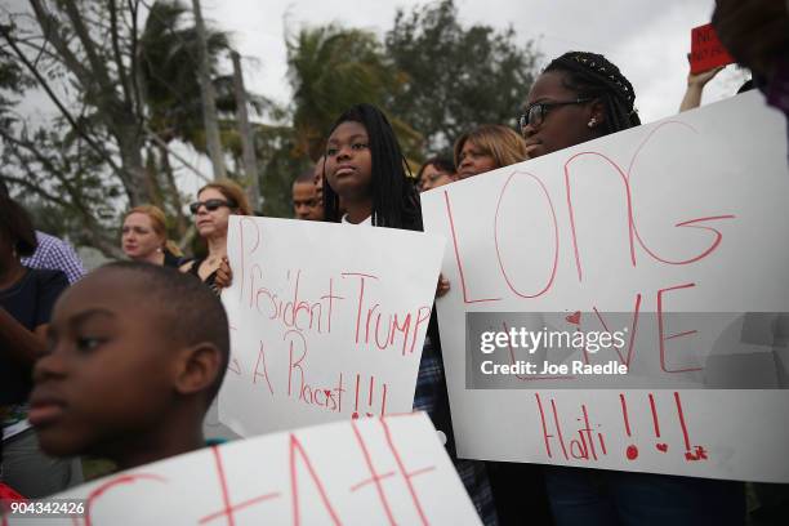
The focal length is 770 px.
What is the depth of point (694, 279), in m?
1.202
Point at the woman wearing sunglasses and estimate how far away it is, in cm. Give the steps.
Pixel: (214, 226)
Edges: (203, 281), (226, 179)
Span in the image = sqrt((226 - 203)^2 + (281 - 179)^2) = 105 px
True span ≈ 31.6 cm
Distance = focal length * true span / span in the image = 770 * 31.6 / 105 = 231.7 cm
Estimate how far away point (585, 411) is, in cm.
128.7
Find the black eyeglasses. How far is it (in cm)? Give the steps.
Pixel: (542, 111)
Edges: (518, 121), (591, 98)
Span in the image = sqrt((591 - 518)^2 + (121 - 98)^2) = 77 px
True span ≈ 14.4 cm
Distance = focal length * true span / span in the image = 770 * 14.4 / 77 = 144.0 cm
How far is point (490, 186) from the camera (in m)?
1.414
